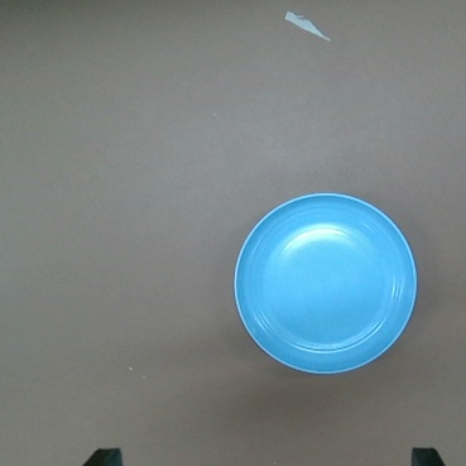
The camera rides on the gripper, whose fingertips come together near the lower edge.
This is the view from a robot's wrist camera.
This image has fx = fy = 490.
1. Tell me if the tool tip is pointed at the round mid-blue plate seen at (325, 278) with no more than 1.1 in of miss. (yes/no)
No
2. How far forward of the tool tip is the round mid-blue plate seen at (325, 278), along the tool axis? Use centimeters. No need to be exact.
Looks like 39 cm.
